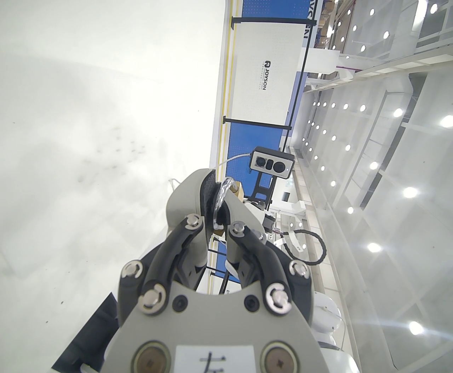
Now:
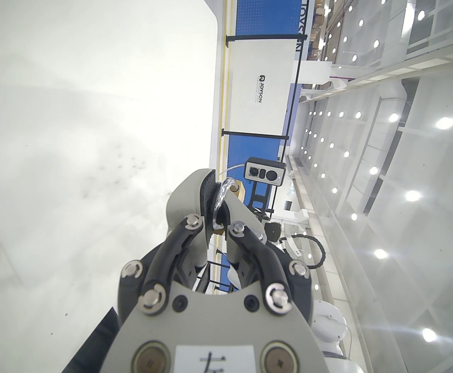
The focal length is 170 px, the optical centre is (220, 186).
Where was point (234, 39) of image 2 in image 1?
[240, 21]
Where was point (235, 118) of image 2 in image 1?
[238, 106]
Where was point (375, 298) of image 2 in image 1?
[365, 290]
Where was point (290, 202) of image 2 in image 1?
[288, 194]
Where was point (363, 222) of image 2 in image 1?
[359, 216]
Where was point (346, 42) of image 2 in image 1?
[355, 32]
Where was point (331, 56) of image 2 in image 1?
[339, 45]
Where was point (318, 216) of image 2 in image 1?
[315, 208]
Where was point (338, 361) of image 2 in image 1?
[331, 352]
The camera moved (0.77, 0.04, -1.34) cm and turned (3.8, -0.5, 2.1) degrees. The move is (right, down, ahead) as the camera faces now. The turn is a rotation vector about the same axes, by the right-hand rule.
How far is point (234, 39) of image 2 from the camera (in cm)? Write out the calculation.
In image 1: (240, 21)
Lens distortion: too large to triangulate
Depth by eye ≈ 245.2 cm
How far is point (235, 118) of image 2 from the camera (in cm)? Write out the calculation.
In image 1: (238, 106)
Lens distortion: small
Corrected for the turn = (238, 106) rotated by (-3.8, 0.5, -2.1) degrees = (236, 119)
Disparity in x = 236 - 235 = 1 px, too small to triangulate
Depth by eye ≈ 295.9 cm
